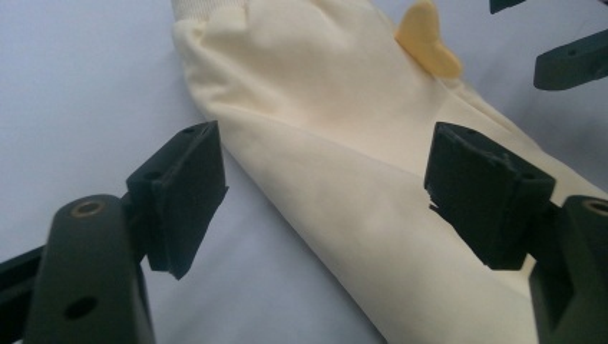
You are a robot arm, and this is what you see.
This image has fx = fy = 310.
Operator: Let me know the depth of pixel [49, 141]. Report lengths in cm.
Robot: 15.2 centimeters
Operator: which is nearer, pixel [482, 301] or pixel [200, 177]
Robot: pixel [200, 177]
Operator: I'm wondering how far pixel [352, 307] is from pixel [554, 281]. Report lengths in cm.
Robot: 10.0 centimeters
